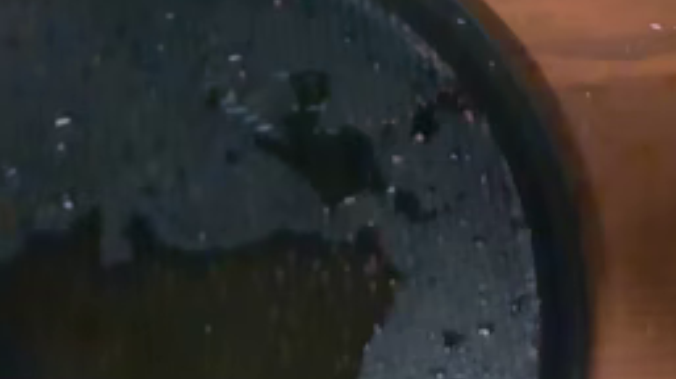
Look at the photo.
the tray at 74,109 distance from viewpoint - 38.0 centimetres
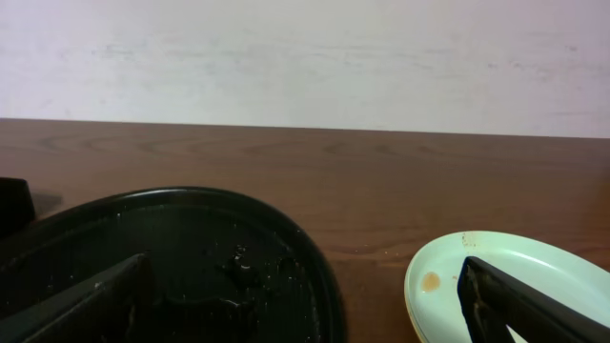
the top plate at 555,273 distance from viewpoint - 29.9 centimetres
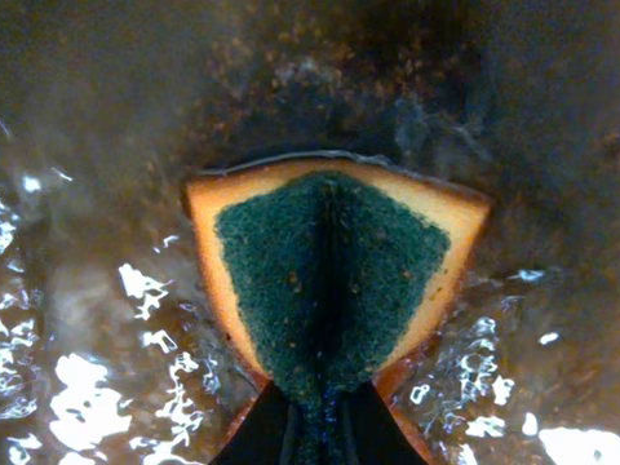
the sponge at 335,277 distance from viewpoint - 7.9 centimetres
